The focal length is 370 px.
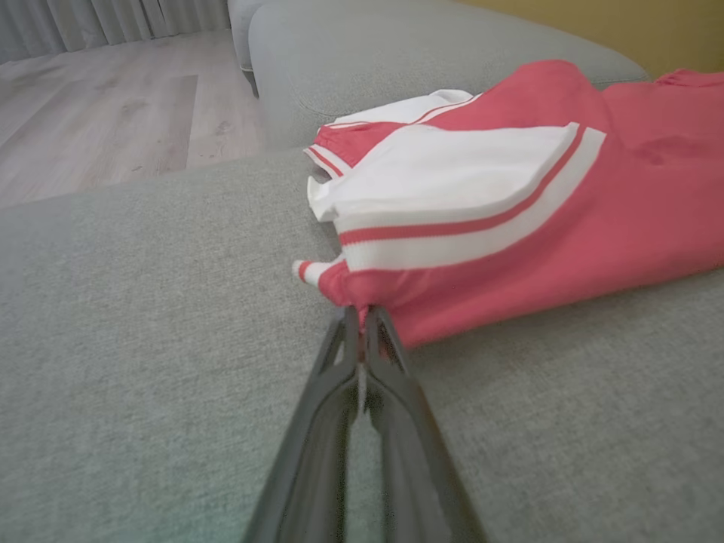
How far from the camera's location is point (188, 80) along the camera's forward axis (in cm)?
181.2

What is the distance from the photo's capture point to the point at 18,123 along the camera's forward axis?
1.509 meters

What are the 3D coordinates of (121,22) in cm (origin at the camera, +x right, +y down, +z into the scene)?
(-177.0, -183.7, 267.3)

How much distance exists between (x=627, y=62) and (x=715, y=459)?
65.9 centimetres

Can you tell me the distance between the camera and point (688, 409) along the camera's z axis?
103 mm

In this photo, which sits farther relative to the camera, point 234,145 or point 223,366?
point 234,145

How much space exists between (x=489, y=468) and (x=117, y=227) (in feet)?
0.703

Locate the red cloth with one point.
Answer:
(557,212)

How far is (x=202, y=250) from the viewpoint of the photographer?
0.174 metres

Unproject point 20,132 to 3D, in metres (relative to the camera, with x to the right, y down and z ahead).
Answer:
(-1.365, -0.560, 1.426)

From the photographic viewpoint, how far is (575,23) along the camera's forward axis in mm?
704

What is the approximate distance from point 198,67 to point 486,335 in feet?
7.809

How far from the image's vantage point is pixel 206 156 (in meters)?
1.141

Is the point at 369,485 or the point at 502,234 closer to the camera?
the point at 369,485

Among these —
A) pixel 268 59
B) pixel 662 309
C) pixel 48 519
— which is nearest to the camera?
pixel 48 519

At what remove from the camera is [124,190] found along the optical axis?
24.7cm

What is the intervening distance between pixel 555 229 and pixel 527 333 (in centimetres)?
4.2

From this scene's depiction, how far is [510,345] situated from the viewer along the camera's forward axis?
122 millimetres

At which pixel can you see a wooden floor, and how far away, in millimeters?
(67, 114), 1552 millimeters
